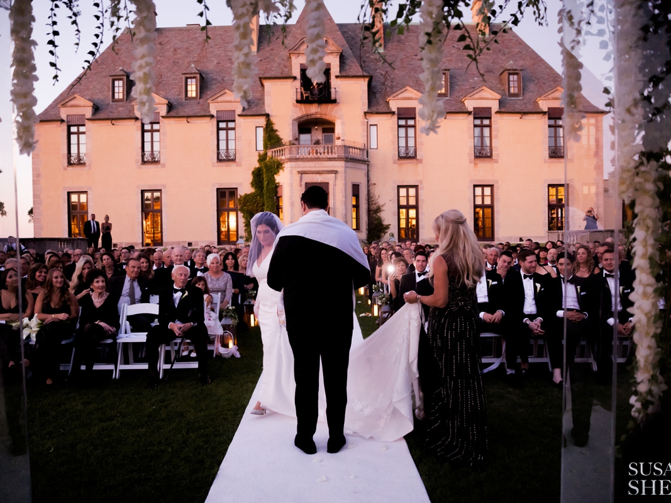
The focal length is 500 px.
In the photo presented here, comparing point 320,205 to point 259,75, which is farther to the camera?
point 259,75

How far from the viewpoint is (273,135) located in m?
26.0

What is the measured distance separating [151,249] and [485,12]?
70.0 feet

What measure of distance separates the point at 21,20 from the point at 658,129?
3043 mm

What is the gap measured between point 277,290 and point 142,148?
2524 centimetres

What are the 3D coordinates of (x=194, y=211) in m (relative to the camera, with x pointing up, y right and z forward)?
(2.17, -7.70, 26.72)

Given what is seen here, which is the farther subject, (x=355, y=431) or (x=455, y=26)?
(x=355, y=431)

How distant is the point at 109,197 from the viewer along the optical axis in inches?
1046

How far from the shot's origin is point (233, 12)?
7.31ft

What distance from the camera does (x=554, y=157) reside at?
27.4 m

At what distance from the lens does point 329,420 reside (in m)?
3.96

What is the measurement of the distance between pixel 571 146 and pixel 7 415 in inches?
122

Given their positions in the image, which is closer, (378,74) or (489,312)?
(489,312)

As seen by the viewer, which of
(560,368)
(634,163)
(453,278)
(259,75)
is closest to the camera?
(634,163)

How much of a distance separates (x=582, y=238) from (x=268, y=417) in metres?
3.36

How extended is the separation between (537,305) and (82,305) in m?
5.95

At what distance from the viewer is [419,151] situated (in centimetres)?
2682

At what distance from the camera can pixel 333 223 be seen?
3984mm

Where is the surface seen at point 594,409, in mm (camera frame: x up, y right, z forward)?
(-777, 1270, 2473)

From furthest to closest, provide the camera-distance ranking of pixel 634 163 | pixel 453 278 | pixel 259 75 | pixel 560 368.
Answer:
pixel 259 75 → pixel 560 368 → pixel 453 278 → pixel 634 163

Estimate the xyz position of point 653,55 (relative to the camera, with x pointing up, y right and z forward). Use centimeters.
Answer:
(89, 144, 230)

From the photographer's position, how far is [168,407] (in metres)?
5.19

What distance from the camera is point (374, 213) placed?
26606mm
